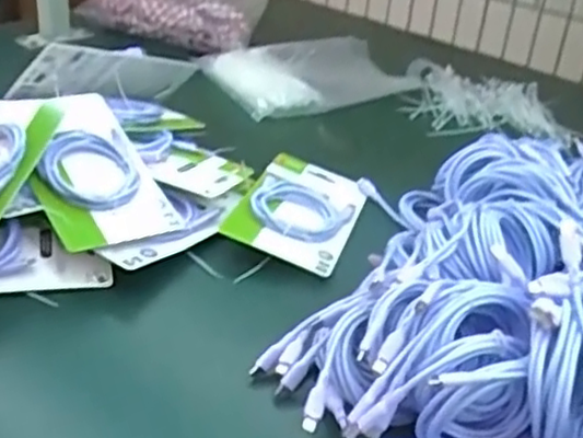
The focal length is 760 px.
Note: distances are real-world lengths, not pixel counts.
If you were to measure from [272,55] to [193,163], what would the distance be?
1.061 feet

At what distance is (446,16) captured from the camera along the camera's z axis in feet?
5.567

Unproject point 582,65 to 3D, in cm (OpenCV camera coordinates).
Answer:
(58.9, -31.1, 153.5)

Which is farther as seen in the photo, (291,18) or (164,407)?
(291,18)

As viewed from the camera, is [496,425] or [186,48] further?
[186,48]

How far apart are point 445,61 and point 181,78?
0.405 meters

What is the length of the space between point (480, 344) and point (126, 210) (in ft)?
1.018

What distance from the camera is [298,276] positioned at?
24.79 inches

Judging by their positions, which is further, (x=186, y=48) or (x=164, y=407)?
(x=186, y=48)

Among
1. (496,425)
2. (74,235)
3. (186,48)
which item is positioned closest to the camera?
(496,425)

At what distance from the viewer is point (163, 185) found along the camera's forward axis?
64.8 centimetres

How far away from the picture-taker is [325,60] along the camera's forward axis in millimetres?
1031

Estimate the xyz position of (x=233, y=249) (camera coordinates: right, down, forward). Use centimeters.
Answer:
(-4.9, 2.6, 64.6)

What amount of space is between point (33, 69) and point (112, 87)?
80 millimetres

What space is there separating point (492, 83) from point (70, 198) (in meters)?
0.621

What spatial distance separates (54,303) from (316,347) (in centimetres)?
21.2

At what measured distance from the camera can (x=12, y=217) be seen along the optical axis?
0.586m

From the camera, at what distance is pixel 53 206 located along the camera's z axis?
601 millimetres

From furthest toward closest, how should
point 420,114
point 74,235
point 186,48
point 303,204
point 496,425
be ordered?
point 186,48
point 420,114
point 303,204
point 74,235
point 496,425

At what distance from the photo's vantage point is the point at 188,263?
61.9cm

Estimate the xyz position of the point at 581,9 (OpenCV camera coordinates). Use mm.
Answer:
(576, -416, 1505)

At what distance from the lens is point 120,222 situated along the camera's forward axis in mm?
607

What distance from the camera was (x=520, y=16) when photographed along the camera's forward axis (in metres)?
1.596
